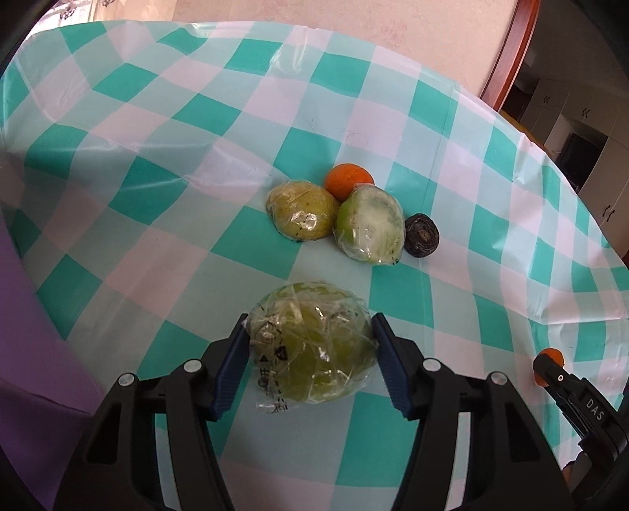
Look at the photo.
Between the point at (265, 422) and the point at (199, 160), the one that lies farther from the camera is the point at (199, 160).
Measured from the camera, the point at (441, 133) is 21.6 centimeters away.
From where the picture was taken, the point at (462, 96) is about 20.2 centimeters away.
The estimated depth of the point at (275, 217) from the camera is 18.2 centimeters.
